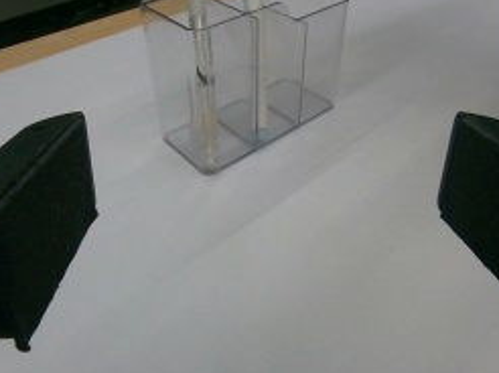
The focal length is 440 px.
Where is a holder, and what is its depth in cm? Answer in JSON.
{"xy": [266, 51], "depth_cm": 26.5}
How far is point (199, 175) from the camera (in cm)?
29.4
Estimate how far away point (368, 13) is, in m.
0.494
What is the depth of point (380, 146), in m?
0.310
